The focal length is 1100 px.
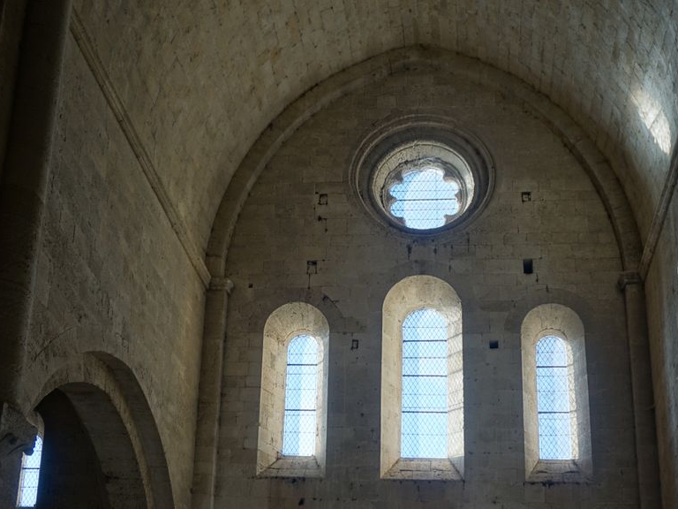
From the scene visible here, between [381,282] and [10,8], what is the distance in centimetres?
751

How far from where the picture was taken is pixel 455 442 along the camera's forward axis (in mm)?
15205

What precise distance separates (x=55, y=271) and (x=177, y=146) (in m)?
4.18

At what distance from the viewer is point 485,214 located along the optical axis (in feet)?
52.7

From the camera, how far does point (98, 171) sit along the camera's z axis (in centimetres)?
1141

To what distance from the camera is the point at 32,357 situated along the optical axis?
31.7 ft

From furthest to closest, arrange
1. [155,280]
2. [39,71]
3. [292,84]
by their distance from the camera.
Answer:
[292,84]
[155,280]
[39,71]

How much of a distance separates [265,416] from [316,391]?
86 cm

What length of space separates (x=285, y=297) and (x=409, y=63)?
423 centimetres

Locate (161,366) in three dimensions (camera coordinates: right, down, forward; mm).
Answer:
(-2150, 1358, 13505)

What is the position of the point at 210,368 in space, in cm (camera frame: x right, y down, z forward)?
(-178, 158, 1541)

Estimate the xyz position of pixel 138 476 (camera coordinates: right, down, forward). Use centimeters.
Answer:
(-244, 270, 1353)

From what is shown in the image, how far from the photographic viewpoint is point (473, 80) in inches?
668

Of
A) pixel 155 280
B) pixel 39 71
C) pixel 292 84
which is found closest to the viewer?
pixel 39 71

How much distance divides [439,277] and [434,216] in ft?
4.32

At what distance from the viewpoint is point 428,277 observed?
1578 cm

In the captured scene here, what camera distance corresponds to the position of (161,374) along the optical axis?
1346 cm

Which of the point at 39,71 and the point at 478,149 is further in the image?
the point at 478,149

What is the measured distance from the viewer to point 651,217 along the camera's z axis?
47.6 feet

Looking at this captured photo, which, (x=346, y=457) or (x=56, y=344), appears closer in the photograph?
(x=56, y=344)

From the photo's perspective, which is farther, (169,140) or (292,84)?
(292,84)

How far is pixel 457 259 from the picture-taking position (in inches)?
623

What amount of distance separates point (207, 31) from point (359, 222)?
3.90 metres
